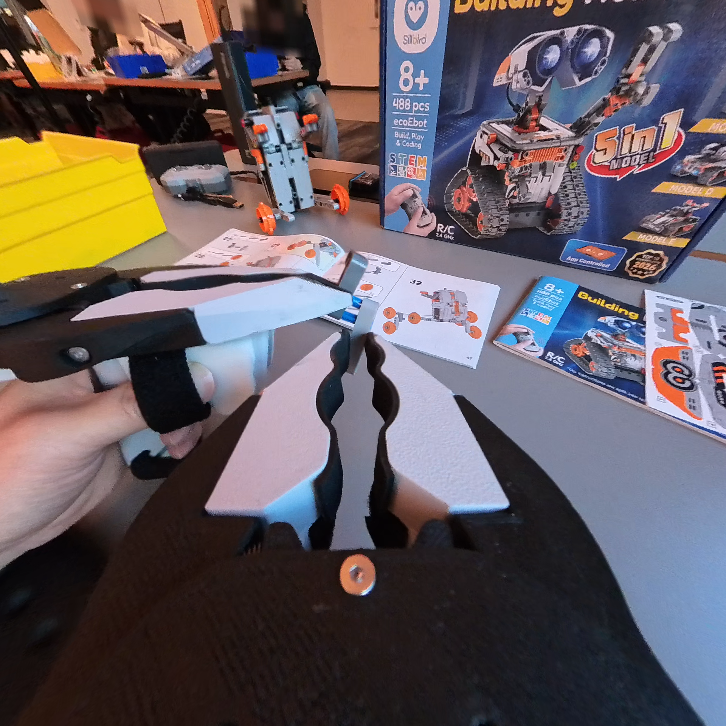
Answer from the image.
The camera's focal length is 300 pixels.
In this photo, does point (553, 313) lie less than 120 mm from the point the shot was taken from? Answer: No
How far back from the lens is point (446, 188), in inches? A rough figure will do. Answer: 14 in
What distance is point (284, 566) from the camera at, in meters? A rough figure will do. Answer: 0.05 m
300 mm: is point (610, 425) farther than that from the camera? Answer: No
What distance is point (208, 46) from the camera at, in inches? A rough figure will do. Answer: 71 in
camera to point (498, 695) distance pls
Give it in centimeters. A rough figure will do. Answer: 4 cm
